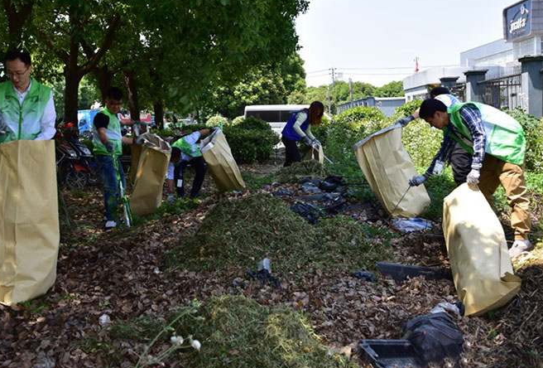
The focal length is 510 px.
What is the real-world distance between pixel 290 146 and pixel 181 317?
19.4 ft

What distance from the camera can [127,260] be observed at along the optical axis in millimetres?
4429

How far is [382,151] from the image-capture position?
5.46 m

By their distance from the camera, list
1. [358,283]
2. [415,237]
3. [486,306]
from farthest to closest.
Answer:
[415,237] → [358,283] → [486,306]

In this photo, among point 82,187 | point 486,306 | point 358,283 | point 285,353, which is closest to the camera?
point 285,353

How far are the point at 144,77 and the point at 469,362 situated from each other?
12.5 m

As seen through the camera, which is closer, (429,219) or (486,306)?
(486,306)

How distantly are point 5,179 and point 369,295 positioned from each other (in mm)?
2738

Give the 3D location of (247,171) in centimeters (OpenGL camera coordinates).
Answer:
(-58, 31, -1253)

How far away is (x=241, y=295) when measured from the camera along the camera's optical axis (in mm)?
3273

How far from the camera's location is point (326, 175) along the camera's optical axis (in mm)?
8247

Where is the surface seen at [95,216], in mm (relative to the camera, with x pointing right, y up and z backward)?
(-2433, -453, -7057)

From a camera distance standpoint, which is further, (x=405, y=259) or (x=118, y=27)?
(x=118, y=27)

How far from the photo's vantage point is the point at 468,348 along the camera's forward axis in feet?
10.3

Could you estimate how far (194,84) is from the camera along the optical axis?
4.81 m

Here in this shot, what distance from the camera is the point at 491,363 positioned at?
303 cm

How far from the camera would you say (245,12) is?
15.4 ft

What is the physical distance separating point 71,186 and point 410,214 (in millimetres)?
6125

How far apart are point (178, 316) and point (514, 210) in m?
3.01

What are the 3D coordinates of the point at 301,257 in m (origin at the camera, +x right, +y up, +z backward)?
(0.27, -0.65, -4.47)

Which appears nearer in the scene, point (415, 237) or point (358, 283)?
point (358, 283)

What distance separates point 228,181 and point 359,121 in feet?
36.0

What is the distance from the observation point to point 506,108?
9773 mm
